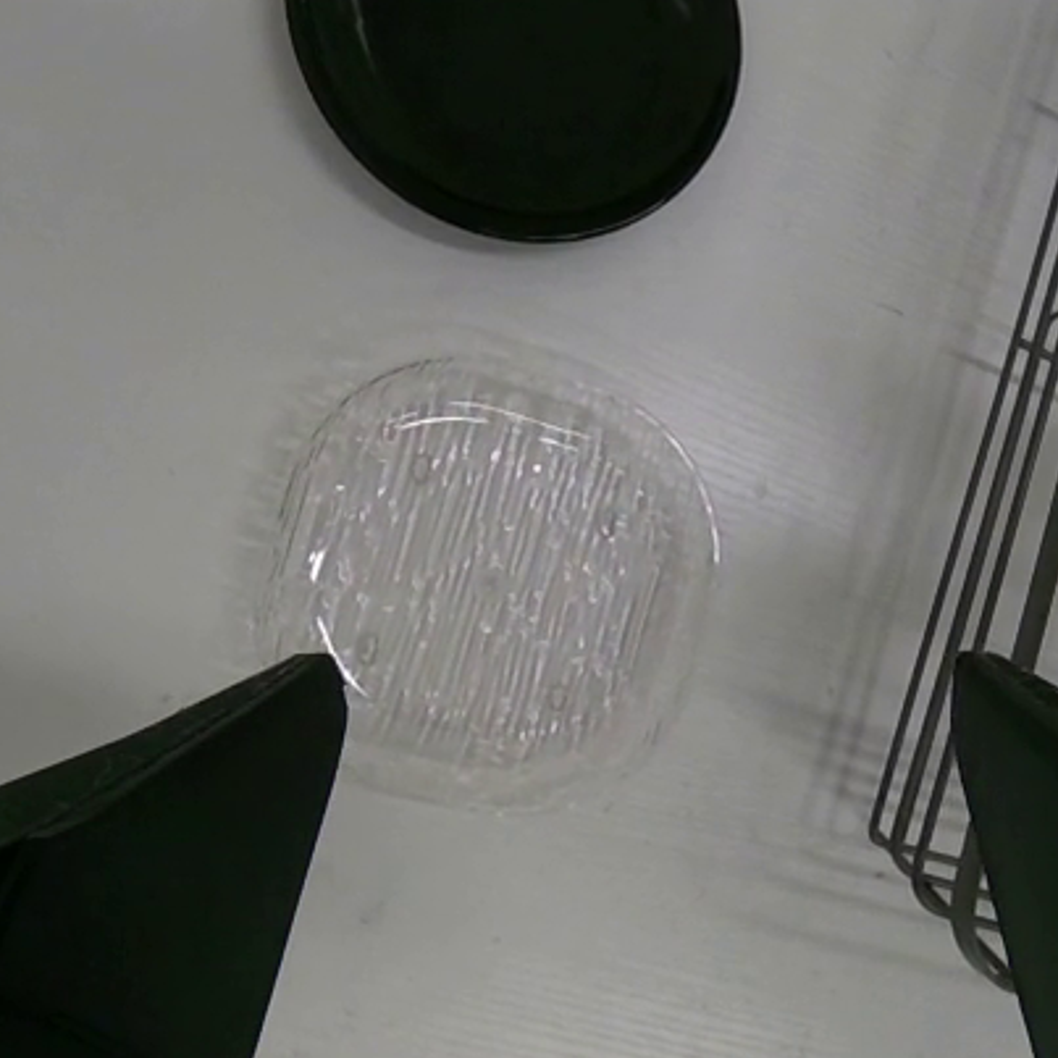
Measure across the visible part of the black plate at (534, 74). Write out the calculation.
Real size: about 14.3 cm
Edges: (305, 80), (739, 80)
Size in pixels = 739 - 305 = 434 px
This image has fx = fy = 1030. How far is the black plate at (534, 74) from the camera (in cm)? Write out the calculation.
Depth = focal length * real size / size in pixels = 1030 * 14.3 / 434 = 33.9 cm
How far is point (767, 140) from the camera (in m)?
0.376
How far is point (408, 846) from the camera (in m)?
0.340
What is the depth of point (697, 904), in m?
0.368
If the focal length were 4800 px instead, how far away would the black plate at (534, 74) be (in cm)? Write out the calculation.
Depth = focal length * real size / size in pixels = 4800 * 14.3 / 434 = 158.2 cm
